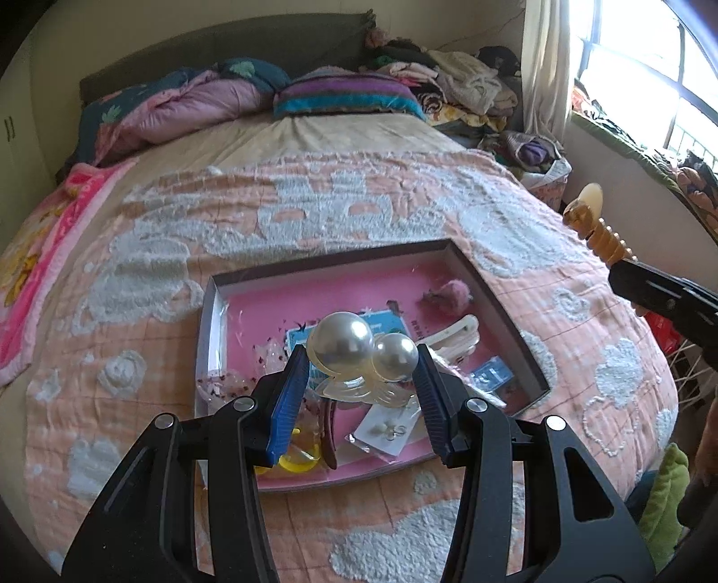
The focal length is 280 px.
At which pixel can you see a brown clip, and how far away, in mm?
[330, 433], 185 mm

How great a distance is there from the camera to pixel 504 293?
0.323 metres

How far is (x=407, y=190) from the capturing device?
1.643 feet

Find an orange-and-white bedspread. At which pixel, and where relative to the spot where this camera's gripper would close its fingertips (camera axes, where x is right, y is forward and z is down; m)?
(337, 211), offset (-0.034, 0.307, -0.155)

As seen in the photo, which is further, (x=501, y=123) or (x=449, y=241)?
(x=501, y=123)

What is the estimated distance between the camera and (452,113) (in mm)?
1309

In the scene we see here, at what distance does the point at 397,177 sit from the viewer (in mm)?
537

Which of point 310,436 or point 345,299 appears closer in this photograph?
point 310,436

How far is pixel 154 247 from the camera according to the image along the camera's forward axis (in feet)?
1.187

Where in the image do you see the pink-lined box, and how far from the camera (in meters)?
(220, 296), 0.290 meters

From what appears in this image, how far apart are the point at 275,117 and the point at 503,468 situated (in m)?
1.133

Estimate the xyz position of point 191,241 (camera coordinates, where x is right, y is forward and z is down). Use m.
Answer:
(-0.262, 0.373, -0.070)

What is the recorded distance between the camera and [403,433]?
0.636 feet

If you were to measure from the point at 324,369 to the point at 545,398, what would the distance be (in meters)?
0.260

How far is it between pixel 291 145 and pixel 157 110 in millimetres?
678

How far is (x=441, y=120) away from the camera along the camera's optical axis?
4.322ft

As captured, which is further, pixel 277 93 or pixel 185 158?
pixel 277 93

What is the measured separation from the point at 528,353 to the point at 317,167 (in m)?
0.519

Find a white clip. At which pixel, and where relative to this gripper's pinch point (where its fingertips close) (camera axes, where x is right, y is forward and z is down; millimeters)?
(453,334), offset (91, 117, 12)

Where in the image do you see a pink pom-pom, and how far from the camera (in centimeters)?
[449, 294], 28.2 centimeters

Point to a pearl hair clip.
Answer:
(359, 348)

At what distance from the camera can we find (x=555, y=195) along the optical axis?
114.3cm

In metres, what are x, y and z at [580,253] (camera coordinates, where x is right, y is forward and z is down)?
(0.420, 0.396, -0.061)
